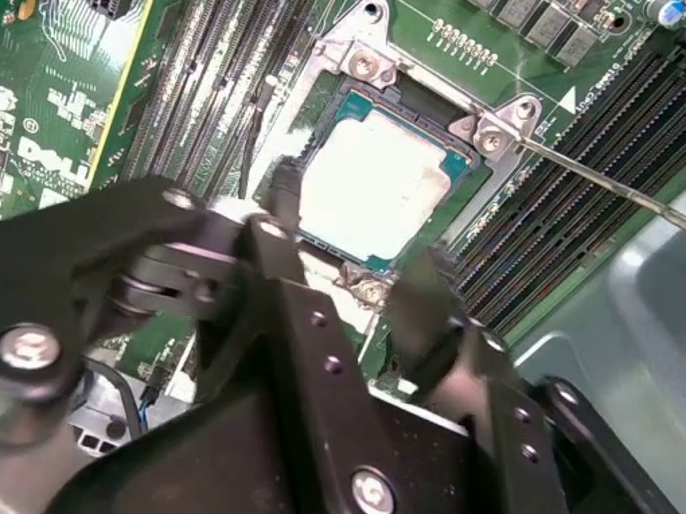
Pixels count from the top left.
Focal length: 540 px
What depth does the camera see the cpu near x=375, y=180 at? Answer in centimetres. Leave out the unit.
17.5

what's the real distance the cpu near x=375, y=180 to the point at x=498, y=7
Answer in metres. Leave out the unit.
0.060

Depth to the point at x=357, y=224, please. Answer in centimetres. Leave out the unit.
18.5

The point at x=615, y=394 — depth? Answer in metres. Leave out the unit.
0.173

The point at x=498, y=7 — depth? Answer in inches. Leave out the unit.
5.8

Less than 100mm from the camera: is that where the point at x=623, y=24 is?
no

